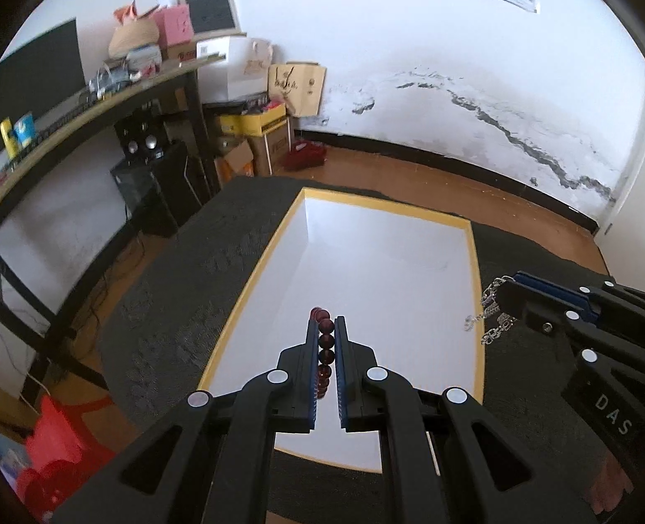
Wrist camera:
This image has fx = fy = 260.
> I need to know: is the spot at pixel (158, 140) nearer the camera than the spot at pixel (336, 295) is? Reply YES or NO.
NO.
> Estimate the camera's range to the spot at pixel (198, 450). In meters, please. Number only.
0.048
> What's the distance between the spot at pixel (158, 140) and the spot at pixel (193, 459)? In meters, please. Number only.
1.082
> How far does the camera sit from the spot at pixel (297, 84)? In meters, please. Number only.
1.204
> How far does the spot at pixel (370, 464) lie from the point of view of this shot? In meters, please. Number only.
0.217
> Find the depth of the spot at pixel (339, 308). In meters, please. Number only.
0.349
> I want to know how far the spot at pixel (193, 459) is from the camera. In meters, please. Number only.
0.044
